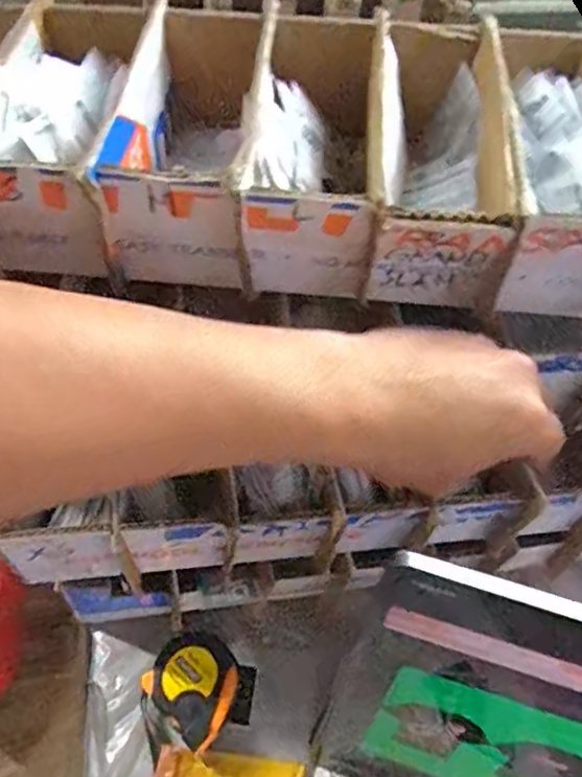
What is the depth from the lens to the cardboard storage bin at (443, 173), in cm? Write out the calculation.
Edge pixels: (451, 26), (441, 307)
Physical size across the view ≈ 15.6 cm
Size in pixels = √((451 − 441)² + (307 − 26)²) = 281 px
Focal length ≈ 630 px
Distance from the camera = focal length × physical size / size in pixels = 630 × 15.6 / 281 = 35.0 cm
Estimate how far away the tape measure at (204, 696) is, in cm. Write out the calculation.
Edge pixels: (196, 631), (196, 753)
Physical size across the view ≈ 9.7 cm
Size in pixels = 753 − 631 = 122 px
Distance from the camera = focal length × physical size / size in pixels = 630 × 9.7 / 122 = 50.1 cm
